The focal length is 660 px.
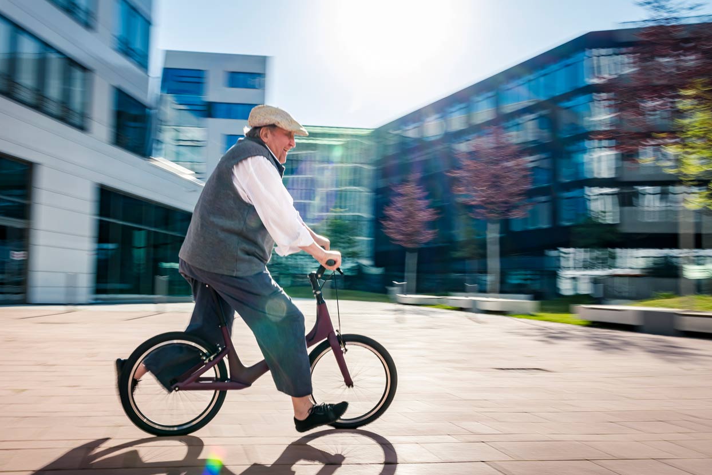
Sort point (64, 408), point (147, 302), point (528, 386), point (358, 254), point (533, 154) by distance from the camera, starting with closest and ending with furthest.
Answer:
point (64, 408), point (528, 386), point (147, 302), point (533, 154), point (358, 254)

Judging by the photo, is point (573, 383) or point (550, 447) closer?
point (550, 447)

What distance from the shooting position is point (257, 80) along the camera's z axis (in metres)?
45.0

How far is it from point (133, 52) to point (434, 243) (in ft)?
90.4

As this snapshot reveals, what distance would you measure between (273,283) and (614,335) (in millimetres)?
11085

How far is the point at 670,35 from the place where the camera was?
18392 mm

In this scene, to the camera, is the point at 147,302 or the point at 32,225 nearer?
the point at 32,225

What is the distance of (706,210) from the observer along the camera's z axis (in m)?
20.3

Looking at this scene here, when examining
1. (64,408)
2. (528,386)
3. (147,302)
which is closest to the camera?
(64,408)

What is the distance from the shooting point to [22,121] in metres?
17.1

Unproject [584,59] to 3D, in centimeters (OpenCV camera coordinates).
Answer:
(1247, -975, 3648)

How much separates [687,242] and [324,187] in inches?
1670

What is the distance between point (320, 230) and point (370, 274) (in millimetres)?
5685

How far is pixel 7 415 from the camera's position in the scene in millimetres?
4069

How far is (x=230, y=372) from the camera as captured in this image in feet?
12.1

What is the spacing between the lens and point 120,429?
381 cm

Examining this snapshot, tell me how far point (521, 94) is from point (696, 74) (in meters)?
23.7

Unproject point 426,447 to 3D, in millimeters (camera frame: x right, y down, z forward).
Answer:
(386, 1147, 3619)

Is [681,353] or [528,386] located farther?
[681,353]

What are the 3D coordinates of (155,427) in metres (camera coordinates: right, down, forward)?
(-1.10, 1.05, 3.62)

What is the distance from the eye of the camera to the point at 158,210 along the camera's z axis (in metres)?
26.6

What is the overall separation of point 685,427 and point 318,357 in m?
2.48

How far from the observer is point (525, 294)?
117 feet
